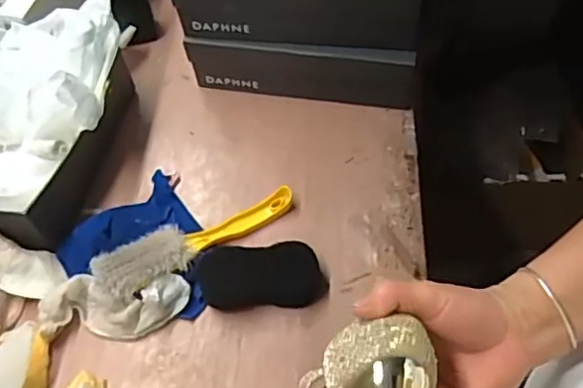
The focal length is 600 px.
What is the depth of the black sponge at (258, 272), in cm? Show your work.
Edge pixels: (189, 281), (325, 274)
Actual size across the line of sight ≈ 14.8 cm
Apparent size = √((325 − 189)² + (281 − 274)²) = 136 px
Distance from the camera = focal length × actual size / apparent size = 600 × 14.8 / 136 = 65.3 cm
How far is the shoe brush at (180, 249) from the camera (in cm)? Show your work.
Edge pixels: (93, 287), (293, 196)
Actual size across the line of sight ≈ 24.8 cm
Apparent size = √((293 − 93)² + (287 − 196)²) = 220 px
Distance from the camera = focal length × actual size / apparent size = 600 × 24.8 / 220 = 67.6 cm
